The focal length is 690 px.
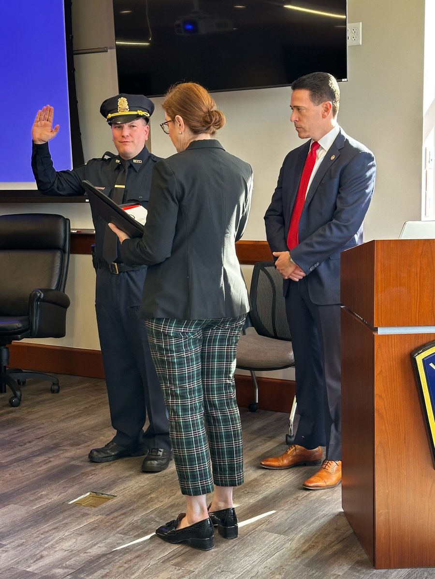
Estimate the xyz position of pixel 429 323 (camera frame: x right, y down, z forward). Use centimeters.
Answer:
(64, 10, 206)

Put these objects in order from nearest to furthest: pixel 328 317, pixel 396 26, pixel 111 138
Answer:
pixel 328 317
pixel 396 26
pixel 111 138

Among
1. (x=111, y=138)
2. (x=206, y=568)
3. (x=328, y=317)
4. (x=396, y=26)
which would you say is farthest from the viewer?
(x=111, y=138)

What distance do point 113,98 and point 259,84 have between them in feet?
3.21

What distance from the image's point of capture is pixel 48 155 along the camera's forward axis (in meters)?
3.43

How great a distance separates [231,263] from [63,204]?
2.98 metres

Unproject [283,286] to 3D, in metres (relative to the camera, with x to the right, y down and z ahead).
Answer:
(0.31, -0.01, 3.27)

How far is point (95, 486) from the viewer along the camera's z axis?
9.91 feet

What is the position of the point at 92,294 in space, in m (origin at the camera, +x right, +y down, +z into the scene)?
(-0.92, 0.03, 5.05)

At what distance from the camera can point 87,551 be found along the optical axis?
7.86 feet

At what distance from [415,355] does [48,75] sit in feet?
12.2

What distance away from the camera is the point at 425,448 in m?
2.09

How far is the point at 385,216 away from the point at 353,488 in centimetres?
179

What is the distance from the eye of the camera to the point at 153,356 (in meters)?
2.44

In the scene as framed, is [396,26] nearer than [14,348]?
Yes

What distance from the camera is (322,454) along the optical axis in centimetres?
330

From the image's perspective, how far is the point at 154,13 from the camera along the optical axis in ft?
13.5

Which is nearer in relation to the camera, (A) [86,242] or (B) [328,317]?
(B) [328,317]

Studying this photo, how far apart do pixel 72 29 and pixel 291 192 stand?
2559mm

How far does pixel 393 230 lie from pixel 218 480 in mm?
1907

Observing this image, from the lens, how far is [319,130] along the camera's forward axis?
2994mm

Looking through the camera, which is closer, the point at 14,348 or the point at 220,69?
the point at 220,69

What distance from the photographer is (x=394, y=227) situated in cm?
377
